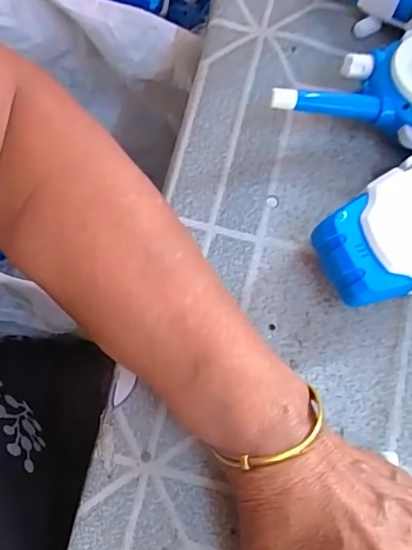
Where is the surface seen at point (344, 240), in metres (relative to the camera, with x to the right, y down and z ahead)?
(0.066, -0.014, 0.254)

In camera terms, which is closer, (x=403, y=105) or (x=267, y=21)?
(x=403, y=105)

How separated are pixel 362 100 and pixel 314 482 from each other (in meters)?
0.201

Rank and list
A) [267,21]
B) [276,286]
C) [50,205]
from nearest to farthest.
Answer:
1. [50,205]
2. [276,286]
3. [267,21]

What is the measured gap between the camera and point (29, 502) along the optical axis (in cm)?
25.8

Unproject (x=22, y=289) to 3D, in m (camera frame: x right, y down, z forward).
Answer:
(-0.134, 0.012, 0.363)

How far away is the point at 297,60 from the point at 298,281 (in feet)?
0.456

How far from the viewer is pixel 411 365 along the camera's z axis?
27.0cm

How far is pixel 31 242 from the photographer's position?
24.8cm

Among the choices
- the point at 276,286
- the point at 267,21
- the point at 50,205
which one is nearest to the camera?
the point at 50,205

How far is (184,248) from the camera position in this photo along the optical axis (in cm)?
24.1

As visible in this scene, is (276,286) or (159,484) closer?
(159,484)

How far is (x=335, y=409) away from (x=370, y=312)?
0.187 ft

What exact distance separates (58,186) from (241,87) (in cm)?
14.1

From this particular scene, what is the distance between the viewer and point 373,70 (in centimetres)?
29.7

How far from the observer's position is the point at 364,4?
1.085 ft

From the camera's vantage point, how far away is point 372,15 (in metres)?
0.331

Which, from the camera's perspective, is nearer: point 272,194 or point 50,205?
point 50,205

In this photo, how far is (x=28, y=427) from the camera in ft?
0.963

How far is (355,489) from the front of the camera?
0.638ft

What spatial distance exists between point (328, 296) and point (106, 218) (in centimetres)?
12.7

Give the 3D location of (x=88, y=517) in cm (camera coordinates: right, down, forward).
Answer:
(-5.8, 11.9, 22.9)

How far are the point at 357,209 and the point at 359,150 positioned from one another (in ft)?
0.213
